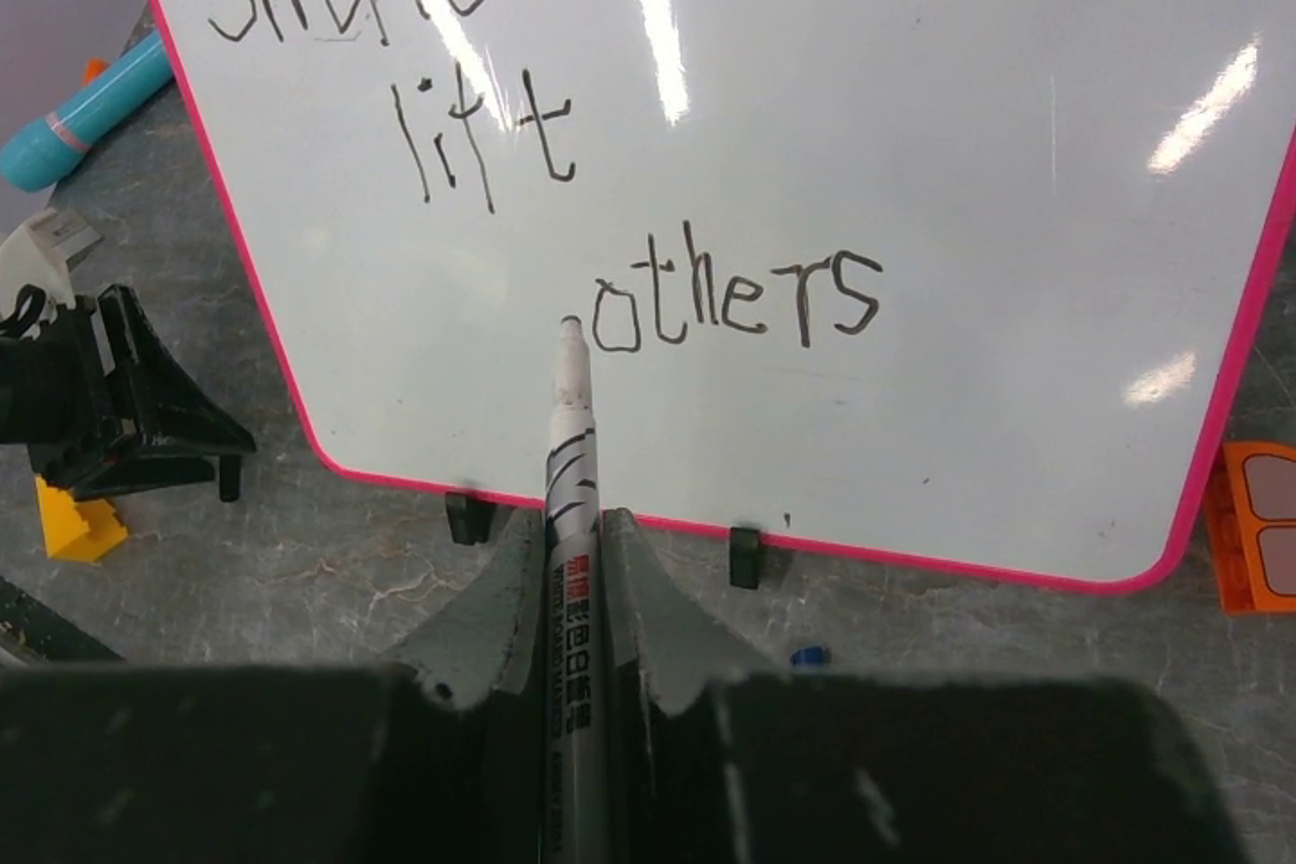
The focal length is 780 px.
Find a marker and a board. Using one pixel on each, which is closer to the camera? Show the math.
Marker: at (571, 503), depth ≈ 13.4 cm
Board: at (900, 224), depth ≈ 26.0 cm
Compare the depths: 13.4 < 26.0
Answer: marker
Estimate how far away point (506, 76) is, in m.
0.291
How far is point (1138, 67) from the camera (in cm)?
21.3
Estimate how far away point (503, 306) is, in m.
0.348
